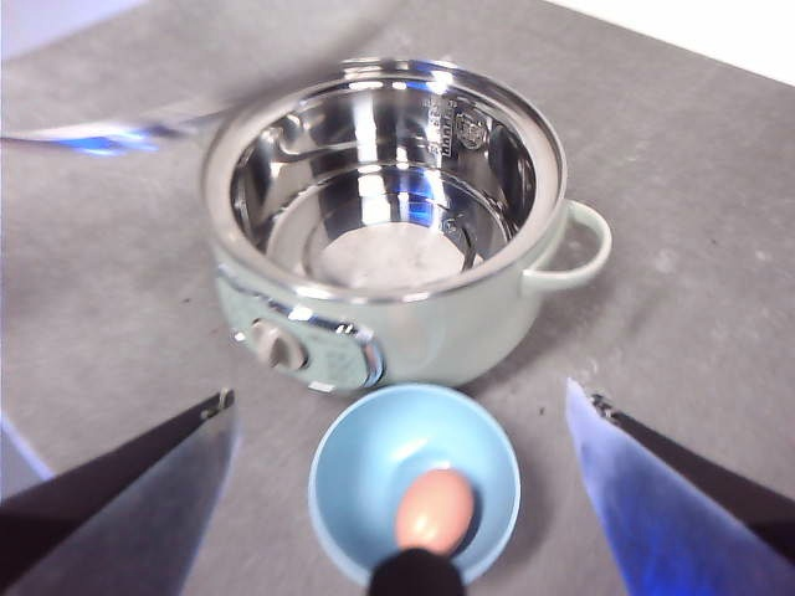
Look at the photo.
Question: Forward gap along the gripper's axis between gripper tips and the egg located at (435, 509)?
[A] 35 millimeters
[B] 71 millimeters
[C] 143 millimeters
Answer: C

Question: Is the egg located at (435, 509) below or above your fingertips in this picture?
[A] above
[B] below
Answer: B

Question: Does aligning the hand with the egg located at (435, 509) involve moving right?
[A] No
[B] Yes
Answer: B

